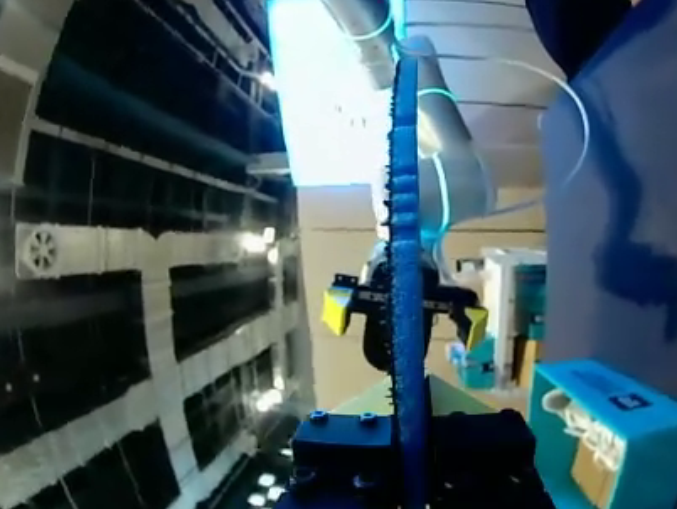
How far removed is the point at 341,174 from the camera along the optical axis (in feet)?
6.285

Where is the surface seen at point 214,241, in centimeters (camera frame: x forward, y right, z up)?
(526.7, -192.0, 17.7)

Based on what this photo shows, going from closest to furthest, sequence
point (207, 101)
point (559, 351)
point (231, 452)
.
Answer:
point (559, 351)
point (207, 101)
point (231, 452)

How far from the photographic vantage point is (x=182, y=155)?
14.793ft

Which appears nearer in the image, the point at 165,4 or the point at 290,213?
the point at 165,4

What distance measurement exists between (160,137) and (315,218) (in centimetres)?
313.6

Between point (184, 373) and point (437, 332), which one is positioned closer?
point (437, 332)

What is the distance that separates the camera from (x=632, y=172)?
0.445 meters

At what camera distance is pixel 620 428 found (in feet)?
0.934

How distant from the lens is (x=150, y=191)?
4.091 m

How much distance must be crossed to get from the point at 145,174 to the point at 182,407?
312.4 cm

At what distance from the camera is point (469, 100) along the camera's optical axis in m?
1.957

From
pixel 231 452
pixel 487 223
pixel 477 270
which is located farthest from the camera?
pixel 231 452

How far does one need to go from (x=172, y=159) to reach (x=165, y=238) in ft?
3.412

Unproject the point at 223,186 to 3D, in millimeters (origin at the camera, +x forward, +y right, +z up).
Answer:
(5345, -1845, 1034)

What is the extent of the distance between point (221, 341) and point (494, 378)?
4.625 metres

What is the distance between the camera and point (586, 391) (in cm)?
42.1

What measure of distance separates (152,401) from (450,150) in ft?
15.875

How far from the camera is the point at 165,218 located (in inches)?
171.74

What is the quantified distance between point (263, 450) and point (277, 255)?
379.1 cm

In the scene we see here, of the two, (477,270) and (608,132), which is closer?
(608,132)

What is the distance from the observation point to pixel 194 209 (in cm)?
485.4

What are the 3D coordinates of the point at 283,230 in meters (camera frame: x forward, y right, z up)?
(6.783, -1.058, 0.456)
